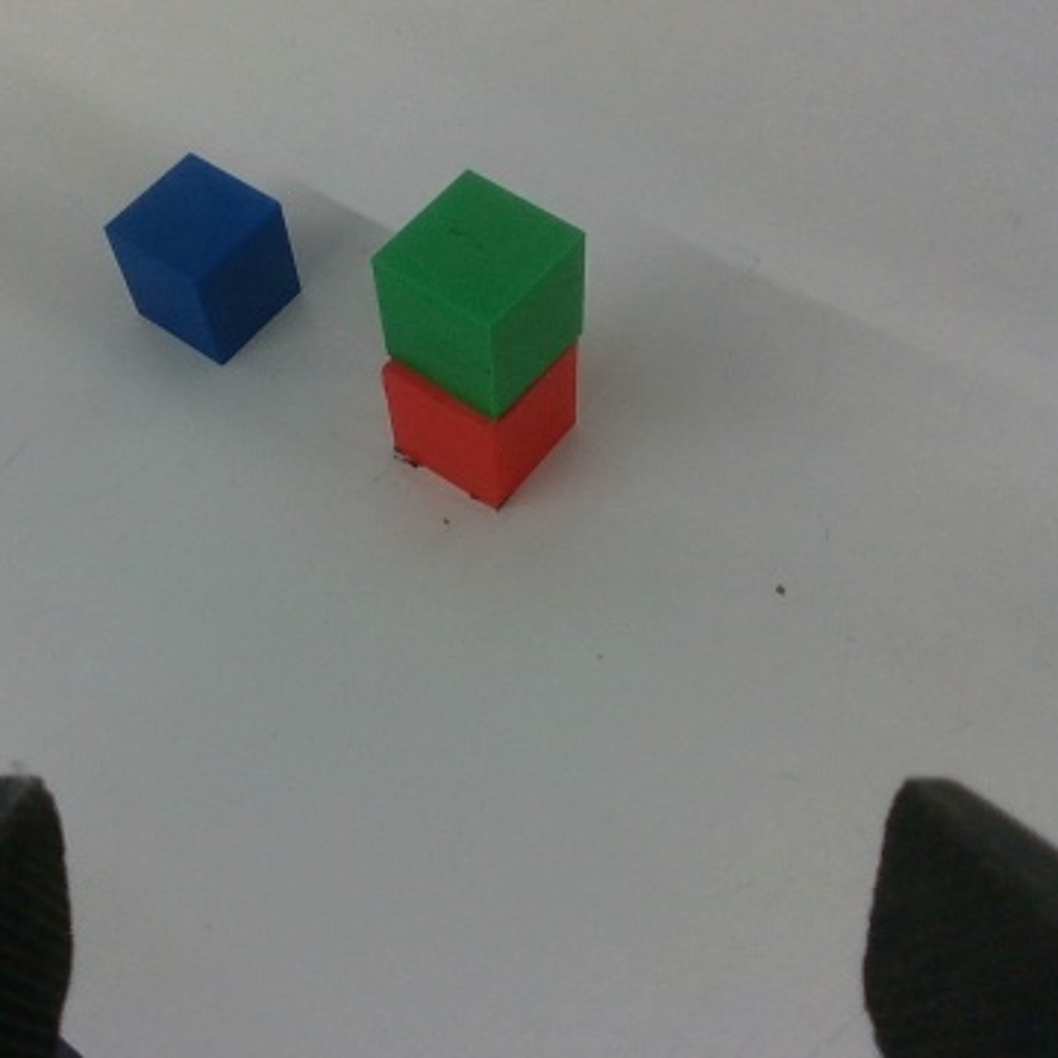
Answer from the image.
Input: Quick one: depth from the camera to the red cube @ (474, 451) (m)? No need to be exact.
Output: 0.46 m.
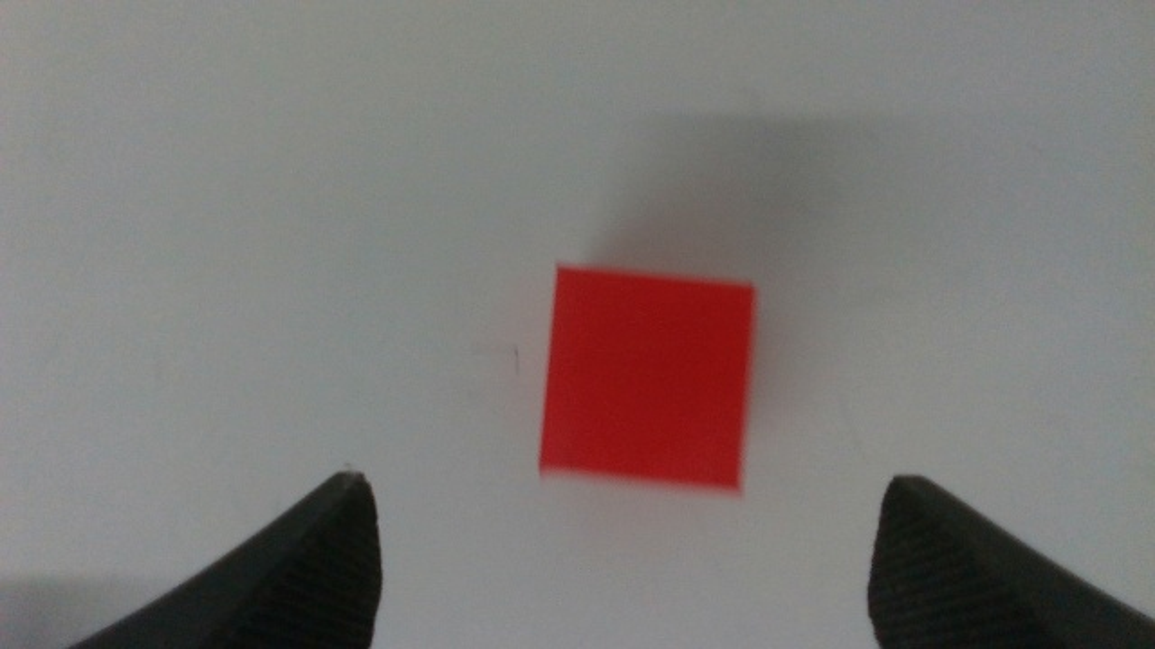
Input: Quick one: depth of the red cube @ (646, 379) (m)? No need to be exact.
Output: 0.20 m.
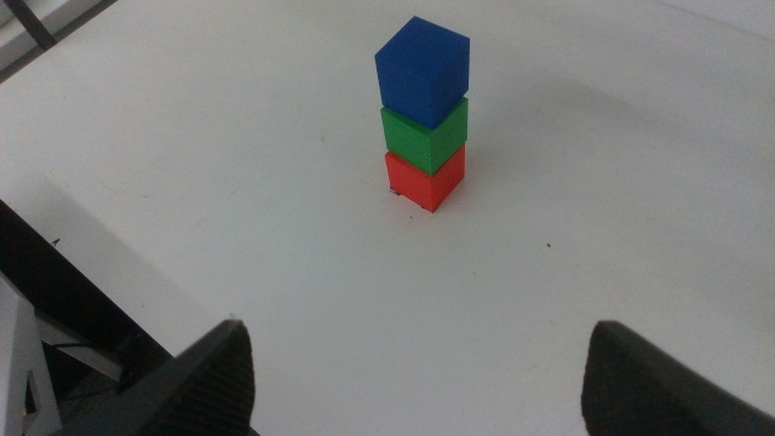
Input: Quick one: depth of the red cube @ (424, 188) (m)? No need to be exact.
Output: 0.46 m.
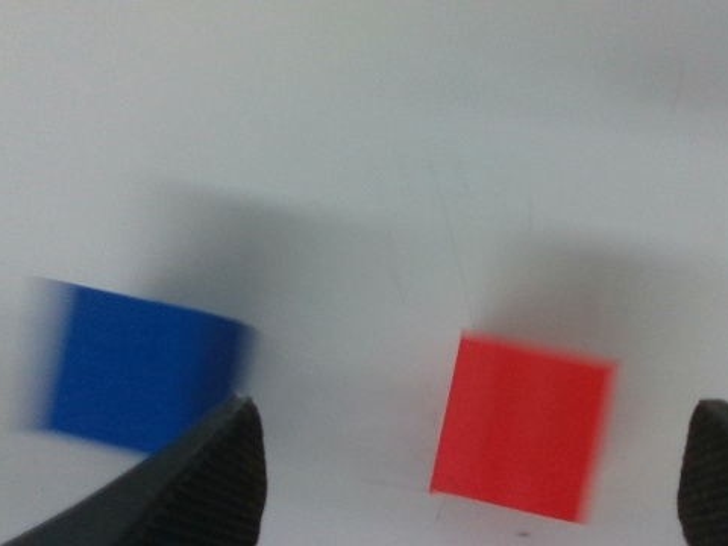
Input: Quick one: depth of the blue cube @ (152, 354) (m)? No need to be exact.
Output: 0.21 m.
